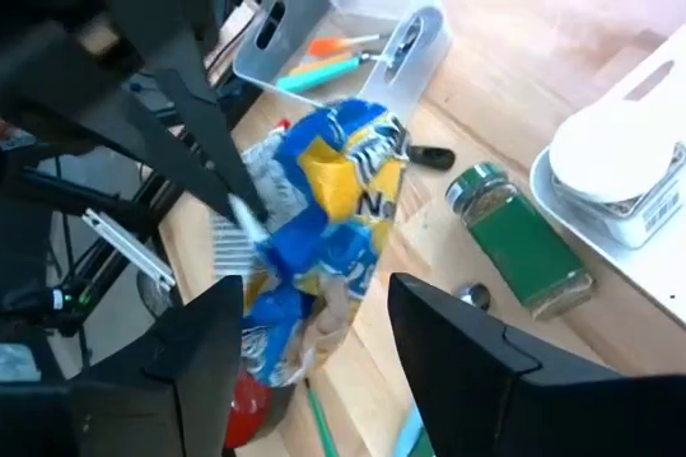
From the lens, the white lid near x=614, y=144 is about 18.4 cm away.
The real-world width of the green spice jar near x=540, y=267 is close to 3.9 cm.
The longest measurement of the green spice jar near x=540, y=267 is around 10.8 cm.
